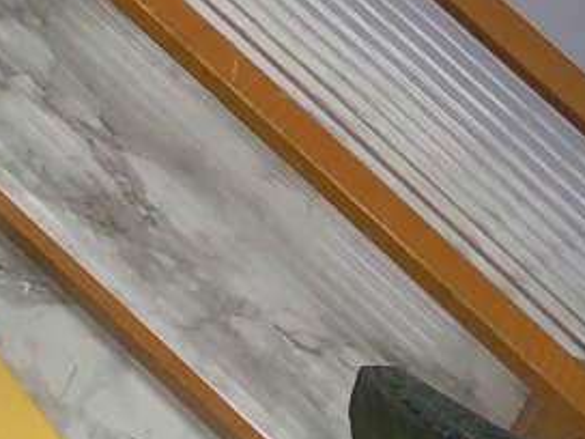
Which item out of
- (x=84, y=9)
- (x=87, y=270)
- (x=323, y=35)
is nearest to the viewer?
(x=87, y=270)

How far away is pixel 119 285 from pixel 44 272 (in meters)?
0.04

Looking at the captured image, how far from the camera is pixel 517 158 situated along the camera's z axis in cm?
57.5

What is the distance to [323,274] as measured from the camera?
0.49 m

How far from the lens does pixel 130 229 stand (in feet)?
1.47

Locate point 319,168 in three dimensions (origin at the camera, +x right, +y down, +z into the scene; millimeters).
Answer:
(9, -19, 331)

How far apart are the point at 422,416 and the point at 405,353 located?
1.210ft

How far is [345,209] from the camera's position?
33.6 centimetres

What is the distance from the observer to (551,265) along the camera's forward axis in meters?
0.55

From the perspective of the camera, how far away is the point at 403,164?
0.55 m

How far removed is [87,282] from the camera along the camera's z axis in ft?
1.30

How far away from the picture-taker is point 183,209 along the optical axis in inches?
18.44

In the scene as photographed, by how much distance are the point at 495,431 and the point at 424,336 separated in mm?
393

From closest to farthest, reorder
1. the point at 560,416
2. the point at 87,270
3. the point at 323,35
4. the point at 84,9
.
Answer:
the point at 560,416, the point at 87,270, the point at 84,9, the point at 323,35

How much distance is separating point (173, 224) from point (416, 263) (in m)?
0.17

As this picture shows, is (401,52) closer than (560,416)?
No

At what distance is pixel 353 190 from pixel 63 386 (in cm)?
17.3

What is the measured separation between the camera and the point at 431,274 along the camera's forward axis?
0.33 m

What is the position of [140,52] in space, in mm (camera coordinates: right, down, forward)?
(-91, -99, 503)

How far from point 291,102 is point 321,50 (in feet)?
0.81

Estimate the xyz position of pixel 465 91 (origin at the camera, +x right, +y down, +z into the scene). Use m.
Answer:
(0.112, -0.084, 0.596)

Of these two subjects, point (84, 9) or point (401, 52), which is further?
point (401, 52)
